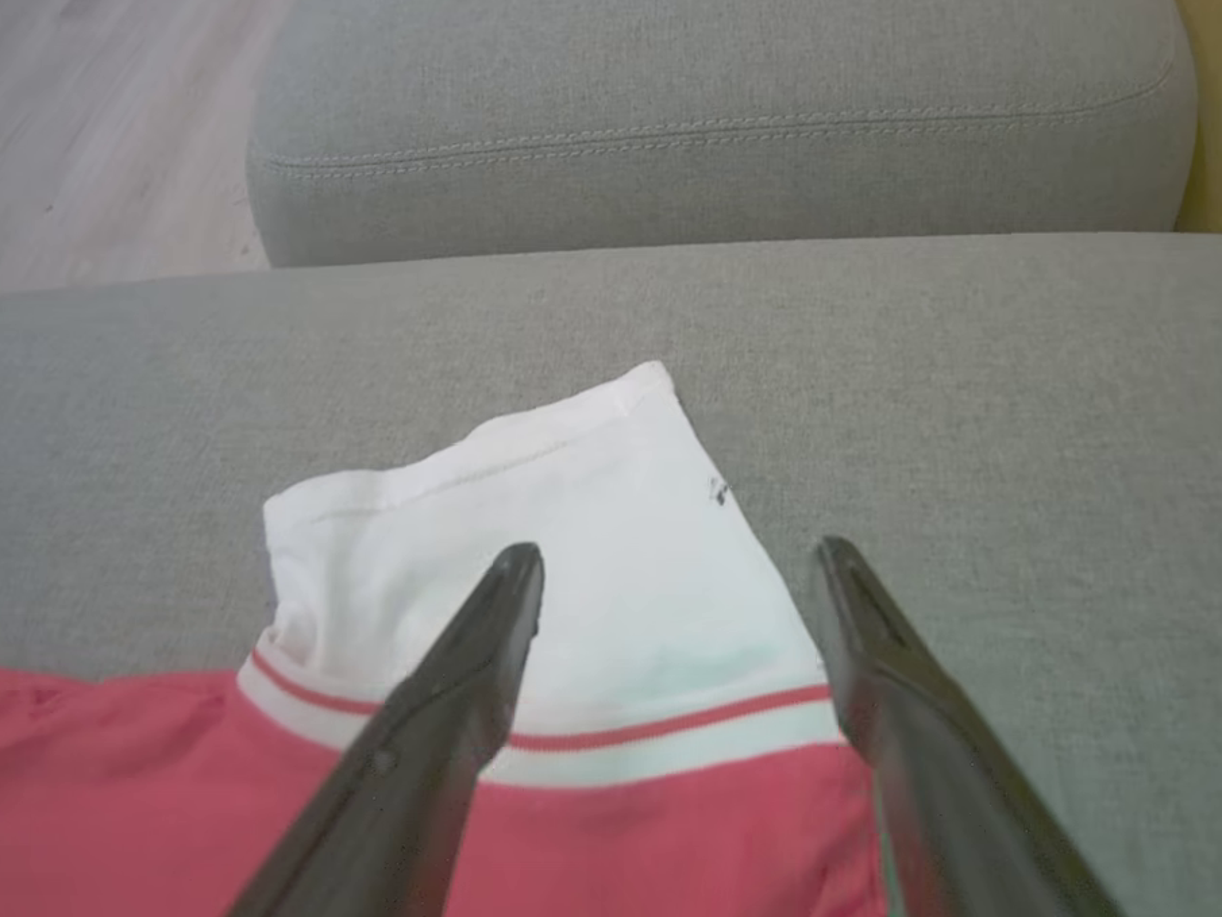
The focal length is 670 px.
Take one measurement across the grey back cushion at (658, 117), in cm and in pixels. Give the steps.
Real span: about 52.6 cm
Edges: (255, 117), (1195, 117)
Span in pixels = 1195 - 255 = 940 px
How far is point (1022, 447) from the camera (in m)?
0.199
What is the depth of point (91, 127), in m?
1.063
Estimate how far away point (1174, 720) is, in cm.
16.1
